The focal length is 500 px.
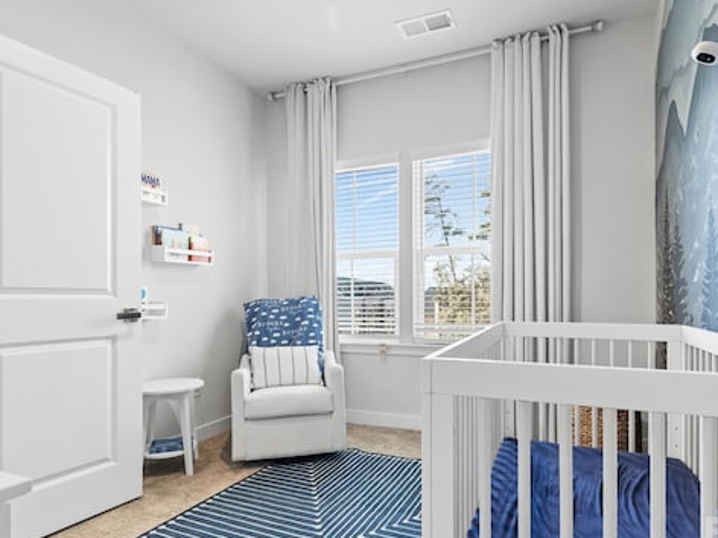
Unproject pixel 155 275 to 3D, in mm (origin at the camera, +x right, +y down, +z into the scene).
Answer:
(-1171, 42, 2908)

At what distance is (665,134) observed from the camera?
94.2 inches

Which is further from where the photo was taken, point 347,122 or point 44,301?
point 347,122

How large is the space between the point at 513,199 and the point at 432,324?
999 mm

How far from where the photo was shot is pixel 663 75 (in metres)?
2.43

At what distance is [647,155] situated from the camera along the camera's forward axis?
281cm

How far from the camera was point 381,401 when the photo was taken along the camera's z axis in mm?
3521

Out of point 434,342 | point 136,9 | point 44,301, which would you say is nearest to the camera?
point 44,301

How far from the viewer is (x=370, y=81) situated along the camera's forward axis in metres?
3.59

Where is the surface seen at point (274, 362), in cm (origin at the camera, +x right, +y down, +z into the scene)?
(-51, 57, 302)

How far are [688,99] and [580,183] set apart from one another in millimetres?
1023

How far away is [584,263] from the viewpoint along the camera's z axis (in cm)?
293

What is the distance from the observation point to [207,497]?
7.59 feet

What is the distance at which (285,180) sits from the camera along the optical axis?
3884mm

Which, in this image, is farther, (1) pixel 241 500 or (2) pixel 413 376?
(2) pixel 413 376

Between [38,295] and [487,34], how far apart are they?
275 cm

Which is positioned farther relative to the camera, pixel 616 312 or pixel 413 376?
pixel 413 376

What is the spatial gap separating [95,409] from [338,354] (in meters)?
1.74

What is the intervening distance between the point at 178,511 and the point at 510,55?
3054 mm

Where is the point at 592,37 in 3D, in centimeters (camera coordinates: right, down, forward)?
(140, -138, 295)

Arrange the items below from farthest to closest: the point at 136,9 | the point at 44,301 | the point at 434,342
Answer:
1. the point at 434,342
2. the point at 136,9
3. the point at 44,301

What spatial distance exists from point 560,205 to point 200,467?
2.53 meters

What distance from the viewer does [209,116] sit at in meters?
3.38
